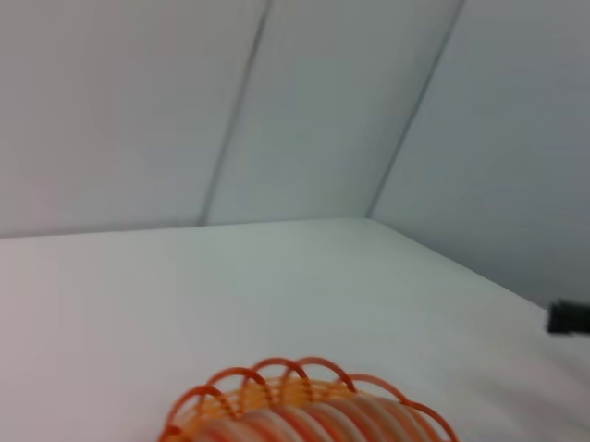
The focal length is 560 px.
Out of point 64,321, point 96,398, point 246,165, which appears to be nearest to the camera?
point 96,398

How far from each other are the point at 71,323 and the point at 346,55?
0.436m

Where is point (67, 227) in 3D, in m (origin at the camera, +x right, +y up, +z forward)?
(-0.187, -0.006, 0.466)

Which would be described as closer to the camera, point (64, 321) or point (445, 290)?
point (64, 321)

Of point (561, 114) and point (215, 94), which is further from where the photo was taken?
point (561, 114)

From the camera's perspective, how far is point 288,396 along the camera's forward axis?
305mm

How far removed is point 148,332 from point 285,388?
0.113 m

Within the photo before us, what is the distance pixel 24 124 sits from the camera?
15.68 inches

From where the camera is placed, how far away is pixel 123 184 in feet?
1.602

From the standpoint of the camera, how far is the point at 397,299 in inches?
23.17

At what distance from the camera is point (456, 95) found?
81.4 cm

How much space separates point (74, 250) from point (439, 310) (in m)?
0.372

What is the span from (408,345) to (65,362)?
0.953ft

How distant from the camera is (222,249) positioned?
0.546 metres

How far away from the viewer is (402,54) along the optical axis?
73.9 cm

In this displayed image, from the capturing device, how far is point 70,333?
33.9 cm

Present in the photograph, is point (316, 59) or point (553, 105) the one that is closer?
point (316, 59)

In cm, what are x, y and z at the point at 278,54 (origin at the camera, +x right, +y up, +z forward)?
(-1.6, 16.6, 56.0)

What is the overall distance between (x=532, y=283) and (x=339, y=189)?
0.299 meters

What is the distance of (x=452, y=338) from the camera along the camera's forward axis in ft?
1.786

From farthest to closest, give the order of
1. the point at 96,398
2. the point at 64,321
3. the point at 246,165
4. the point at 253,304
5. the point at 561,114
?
1. the point at 561,114
2. the point at 246,165
3. the point at 253,304
4. the point at 64,321
5. the point at 96,398

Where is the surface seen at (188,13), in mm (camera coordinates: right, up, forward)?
(-87, 168, 460)

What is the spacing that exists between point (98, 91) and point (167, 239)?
0.495 feet
